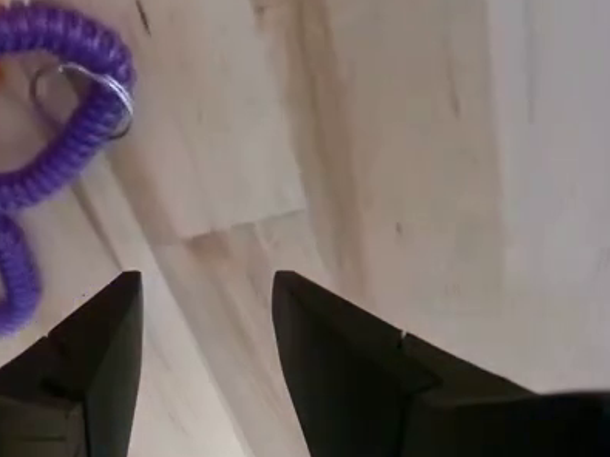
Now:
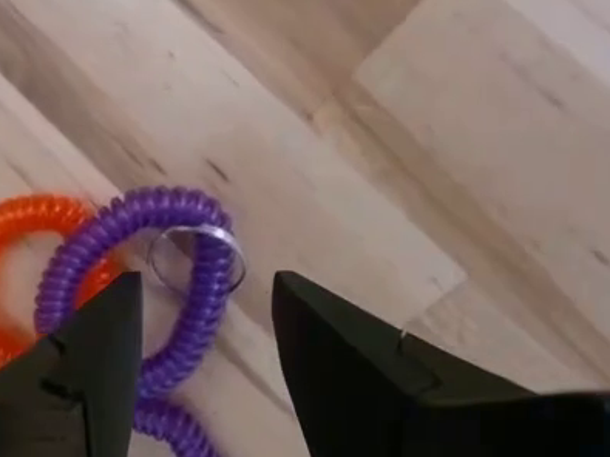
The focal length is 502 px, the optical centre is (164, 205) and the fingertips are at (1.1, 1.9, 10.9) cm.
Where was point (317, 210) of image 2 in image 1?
[220, 102]
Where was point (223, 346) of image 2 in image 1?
[77, 189]
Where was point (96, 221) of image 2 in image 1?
out of view
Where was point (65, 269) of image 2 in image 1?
out of view
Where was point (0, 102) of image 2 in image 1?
out of view
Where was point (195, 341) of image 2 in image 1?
[52, 178]
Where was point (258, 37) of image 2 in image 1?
out of view
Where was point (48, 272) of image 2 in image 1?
out of view
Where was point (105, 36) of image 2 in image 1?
out of view
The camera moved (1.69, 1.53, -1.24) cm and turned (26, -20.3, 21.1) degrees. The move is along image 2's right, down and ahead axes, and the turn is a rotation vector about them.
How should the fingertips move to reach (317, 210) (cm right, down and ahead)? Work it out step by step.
Match in image 1: (220, 102)
Lens distortion: small
With the camera's turn undone = (220, 102) rotated by (-26, 20.3, -21.1) degrees = (412, 281)
Disparity in x = 412 - 317 = 95 px
Pixels from centre = 412 - 164 = 248 px
Depth = (focal length * move right - pixels from centre * move ahead) / disparity = (502 * 1.69 - 248 * (-1.24)) / 95 = (848.38 - (-307.52)) / 95 = 1155.9 / 95 = 12.2 cm
Right of the camera = (x - centre x) * depth / focal length = (317 - 164) * 12.2 / 502 = 3.7 cm
Down from the camera = (y - centre y) * depth / focal length = (210 - 205) * 12.2 / 502 = 0.1 cm
From the fingertips = (right, down, depth) - fingertips = (3.7, 0.1, 12.2) - (1.1, 1.9, 10.9) = (2.6, -1.8, 1.3) cm
If I closed now, would that point be between the fingertips? no
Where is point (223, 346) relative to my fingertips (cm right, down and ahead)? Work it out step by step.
Match in image 1: (77, 189)
Lens distortion: small
With the camera's turn undone = (77, 189) rotated by (-26, 20.3, -21.1) degrees = (302, 430)
Disparity in y = 430 - 346 = 84 px
Pixels from centre = 430 - 205 = 225 px
Depth = (focal length * move down - pixels from centre * move ahead) / disparity = (502 * 1.53 - 225 * (-1.24)) / 84 = (768.06 - (-279)) / 84 = 1047.06 / 84 = 12.5 cm
Right of the camera = (x - centre x) * depth / focal length = (223 - 164) * 12.5 / 502 = 1.5 cm
Down from the camera = (y - centre y) * depth / focal length = (346 - 205) * 12.5 / 502 = 3.5 cm
From the fingertips = (right, down, depth) - fingertips = (1.5, 3.5, 12.5) - (1.1, 1.9, 10.9) = (0.4, 1.6, 1.6) cm
If I closed now, would that point be between the fingertips? no
